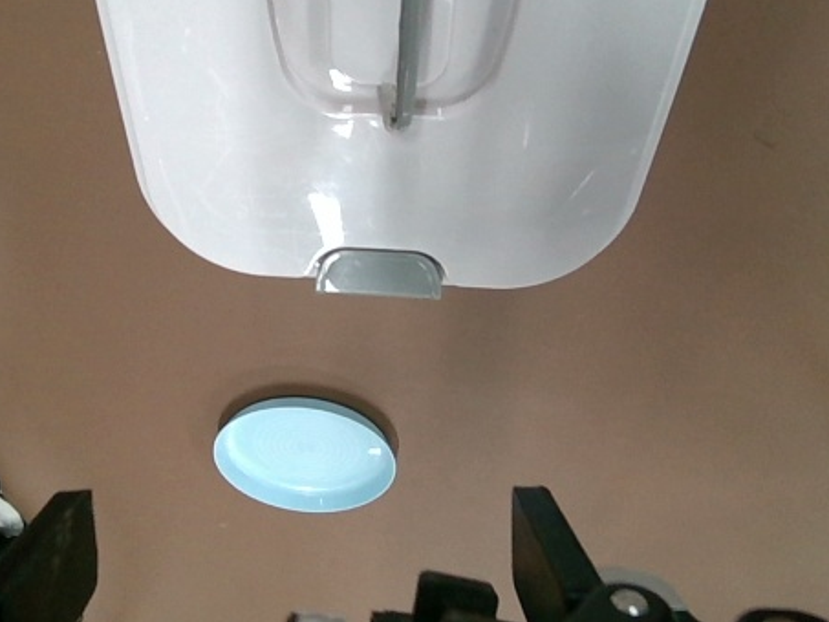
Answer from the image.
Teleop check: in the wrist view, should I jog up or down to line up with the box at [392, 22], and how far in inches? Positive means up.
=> 5.2
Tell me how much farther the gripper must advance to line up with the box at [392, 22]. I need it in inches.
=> 5.3
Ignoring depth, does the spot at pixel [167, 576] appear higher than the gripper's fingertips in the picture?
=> no
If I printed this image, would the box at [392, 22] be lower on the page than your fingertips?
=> no
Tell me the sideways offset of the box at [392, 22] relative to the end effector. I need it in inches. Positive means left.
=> -1.1
